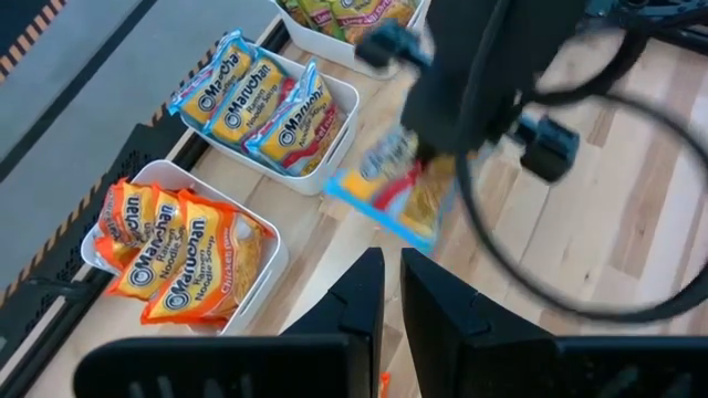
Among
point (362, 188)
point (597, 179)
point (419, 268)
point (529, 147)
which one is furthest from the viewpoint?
point (597, 179)

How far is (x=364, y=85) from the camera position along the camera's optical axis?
0.54 metres

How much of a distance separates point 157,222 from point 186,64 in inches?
59.19

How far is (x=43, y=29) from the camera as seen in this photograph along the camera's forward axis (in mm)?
1730

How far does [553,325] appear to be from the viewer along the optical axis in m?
0.41

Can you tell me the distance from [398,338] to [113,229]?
0.35 meters

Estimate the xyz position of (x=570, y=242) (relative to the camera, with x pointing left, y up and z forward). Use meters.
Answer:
(-0.267, -0.051, 0.446)

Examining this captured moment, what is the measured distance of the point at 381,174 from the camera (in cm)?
32.9

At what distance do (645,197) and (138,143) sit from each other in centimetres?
98.8

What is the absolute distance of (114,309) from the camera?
0.45m

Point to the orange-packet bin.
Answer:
(179, 259)

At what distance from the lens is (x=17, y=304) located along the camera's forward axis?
1265mm

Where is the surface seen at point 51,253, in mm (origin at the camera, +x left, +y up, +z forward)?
(1162, -196, 1346)

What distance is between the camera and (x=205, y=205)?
1.208ft

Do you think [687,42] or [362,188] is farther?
[687,42]

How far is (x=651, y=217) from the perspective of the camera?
450 mm

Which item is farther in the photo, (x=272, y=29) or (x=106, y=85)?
(x=106, y=85)

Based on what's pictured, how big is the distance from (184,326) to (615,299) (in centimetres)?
51.8
